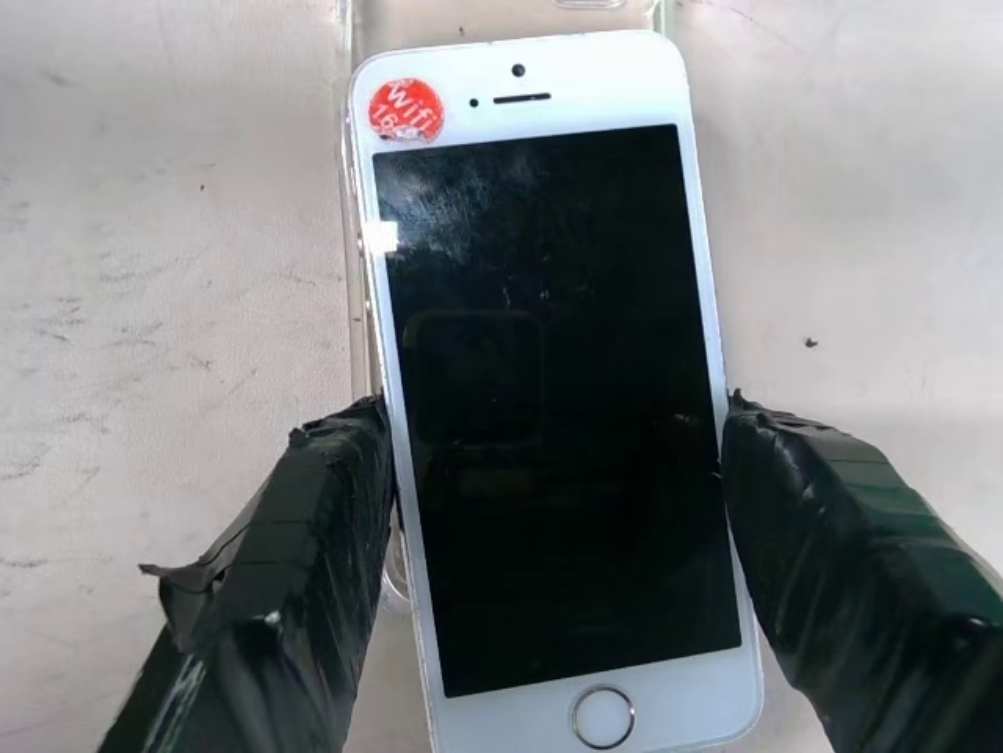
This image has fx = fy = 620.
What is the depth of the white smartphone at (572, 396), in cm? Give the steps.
Real size ≈ 5.3 cm
Opposite edges: (390, 421), (724, 377)
Size in the image = sqrt((724 - 390)^2 + (421 - 377)^2) = 337 px
Depth = focal length * real size / size in the image = 620 * 5.3 / 337 = 9.8 cm
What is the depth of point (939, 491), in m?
0.122
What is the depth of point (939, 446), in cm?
12.2
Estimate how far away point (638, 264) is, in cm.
9.8
